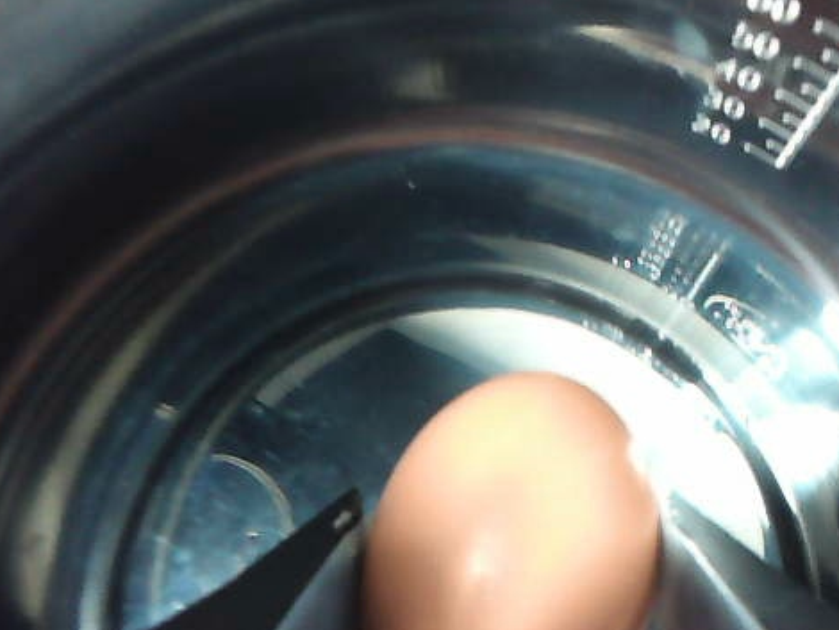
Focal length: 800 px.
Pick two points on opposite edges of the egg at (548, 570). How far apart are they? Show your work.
True span: about 4.0 cm
Edge pixels: (364, 564), (657, 575)
Span in pixels = sqrt((657 - 364)^2 + (575 - 564)^2) = 293 px
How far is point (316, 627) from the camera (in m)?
0.10
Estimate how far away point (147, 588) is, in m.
0.18
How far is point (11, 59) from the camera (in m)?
0.12
